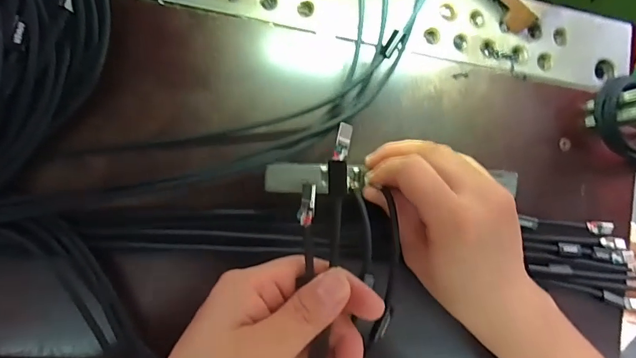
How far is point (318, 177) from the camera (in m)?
0.274
